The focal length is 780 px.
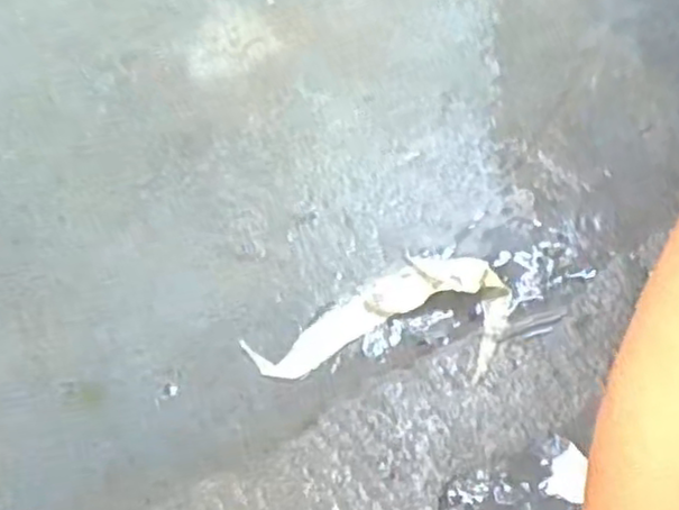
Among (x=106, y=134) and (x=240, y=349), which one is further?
(x=106, y=134)

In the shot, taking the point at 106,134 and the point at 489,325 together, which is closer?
the point at 489,325

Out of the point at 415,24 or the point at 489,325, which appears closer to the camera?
the point at 489,325

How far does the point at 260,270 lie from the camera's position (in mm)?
793

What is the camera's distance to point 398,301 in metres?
0.758

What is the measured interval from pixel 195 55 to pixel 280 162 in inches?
8.54

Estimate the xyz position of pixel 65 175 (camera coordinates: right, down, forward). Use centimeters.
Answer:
(-30.2, -8.7, 87.6)

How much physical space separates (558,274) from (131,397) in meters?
0.424

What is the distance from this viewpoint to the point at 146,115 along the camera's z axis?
3.037ft

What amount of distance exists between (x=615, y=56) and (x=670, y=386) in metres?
0.739

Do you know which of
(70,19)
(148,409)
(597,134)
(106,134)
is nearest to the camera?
(148,409)

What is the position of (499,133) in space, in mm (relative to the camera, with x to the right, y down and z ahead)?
(177, -134, 855)

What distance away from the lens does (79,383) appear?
0.752 metres

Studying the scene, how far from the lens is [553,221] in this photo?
78.4 cm

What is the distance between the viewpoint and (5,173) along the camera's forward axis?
2.838 ft

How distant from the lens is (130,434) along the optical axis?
732 mm

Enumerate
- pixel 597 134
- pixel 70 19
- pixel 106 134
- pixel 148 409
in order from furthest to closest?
pixel 70 19, pixel 106 134, pixel 597 134, pixel 148 409

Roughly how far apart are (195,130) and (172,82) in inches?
3.56

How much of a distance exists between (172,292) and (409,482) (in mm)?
307

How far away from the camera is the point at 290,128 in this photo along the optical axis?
35.17 inches

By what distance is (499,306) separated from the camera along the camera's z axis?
0.746 metres

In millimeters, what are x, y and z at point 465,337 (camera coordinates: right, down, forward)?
(119, 78, 735)

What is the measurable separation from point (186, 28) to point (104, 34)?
0.104 meters
